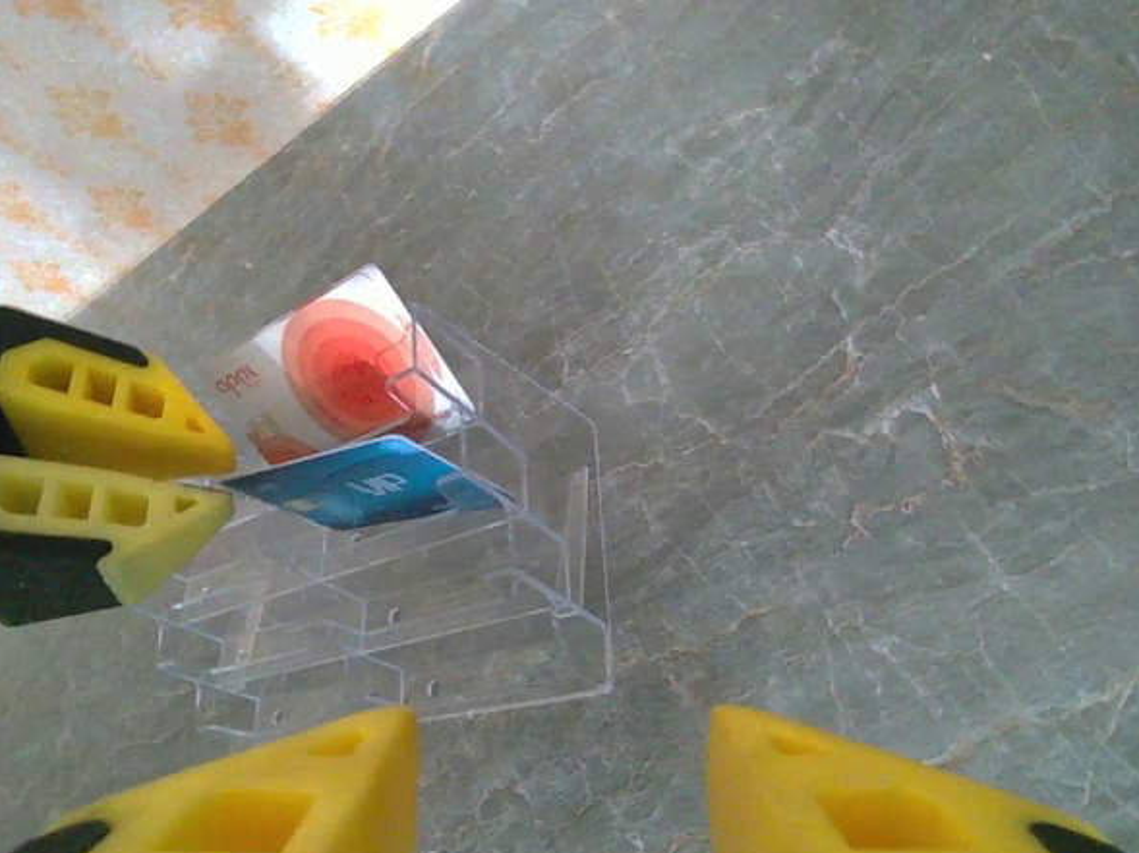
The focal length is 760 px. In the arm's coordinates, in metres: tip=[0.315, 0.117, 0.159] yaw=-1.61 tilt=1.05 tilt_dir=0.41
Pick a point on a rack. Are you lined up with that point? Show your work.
Rack: at (517, 619)
Going straight down, the gripper lands at: (890, 780)
Error right in the image ≈ -0.124 m
Error up in the image ≈ 0.058 m
Image right, in the arm's axes = (cos(yaw), sin(yaw)) = (cos(-1.61), sin(-1.61)) = (-0.039, -0.999)
Image up, in the arm's axes = (-sin(yaw), cos(yaw)) = (0.999, -0.039)
Move = error right × image right + error up × image up = -0.124 × (-0.039, -0.999) + 0.058 × (0.999, -0.039) = (0.063, 0.122) m
Goal = tip + move = (0.315, 0.117) + (0.063, 0.122) = (0.378, 0.239) m
Length of the move = √(0.063² + 0.122²) = 0.137 m
Lined up (within 0.02 m)? 0.137 ≥ 0.02, so no
